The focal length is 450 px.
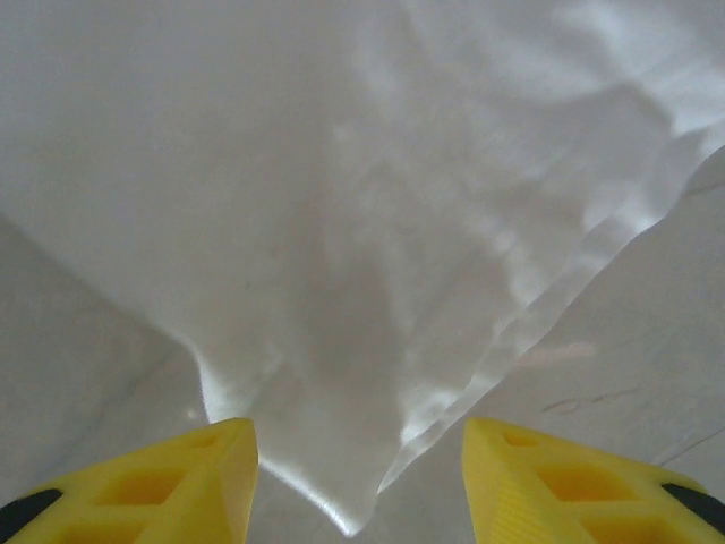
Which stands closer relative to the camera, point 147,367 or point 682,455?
point 147,367

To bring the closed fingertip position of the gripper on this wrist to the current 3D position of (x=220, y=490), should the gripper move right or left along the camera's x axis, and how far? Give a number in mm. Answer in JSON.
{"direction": "left", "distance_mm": 22}

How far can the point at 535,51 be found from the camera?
12.0 cm

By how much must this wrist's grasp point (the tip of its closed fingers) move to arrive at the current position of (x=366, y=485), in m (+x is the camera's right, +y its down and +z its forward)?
(0.002, 0.031, 0.045)

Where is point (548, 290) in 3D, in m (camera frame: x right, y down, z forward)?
(0.058, 0.005, 0.132)

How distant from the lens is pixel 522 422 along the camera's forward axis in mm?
139

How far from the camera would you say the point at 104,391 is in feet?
0.411

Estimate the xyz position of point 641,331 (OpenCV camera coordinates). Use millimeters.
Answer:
(90, 18, 138)

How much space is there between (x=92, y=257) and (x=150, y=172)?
28 millimetres

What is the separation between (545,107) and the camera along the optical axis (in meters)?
0.123

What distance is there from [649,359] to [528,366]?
0.134 feet

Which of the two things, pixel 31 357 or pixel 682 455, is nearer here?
pixel 31 357

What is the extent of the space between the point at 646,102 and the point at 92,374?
0.175m

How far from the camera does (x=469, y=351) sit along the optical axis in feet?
0.435

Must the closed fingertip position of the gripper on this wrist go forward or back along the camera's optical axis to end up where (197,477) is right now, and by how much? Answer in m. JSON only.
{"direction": "back", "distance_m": 0.026}

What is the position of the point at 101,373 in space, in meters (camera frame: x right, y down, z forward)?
(-0.072, 0.028, 0.124)

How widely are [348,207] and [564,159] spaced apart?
6.3 centimetres

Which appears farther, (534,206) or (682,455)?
(682,455)

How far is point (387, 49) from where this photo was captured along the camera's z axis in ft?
0.382

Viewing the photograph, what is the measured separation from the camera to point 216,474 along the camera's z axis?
2.70 inches

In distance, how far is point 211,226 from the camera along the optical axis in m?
0.120

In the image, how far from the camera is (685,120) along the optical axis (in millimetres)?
127

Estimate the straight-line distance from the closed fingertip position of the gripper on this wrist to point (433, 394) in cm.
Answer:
4.7

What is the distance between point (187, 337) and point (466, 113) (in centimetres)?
9.9

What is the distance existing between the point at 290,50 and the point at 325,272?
2.32 inches
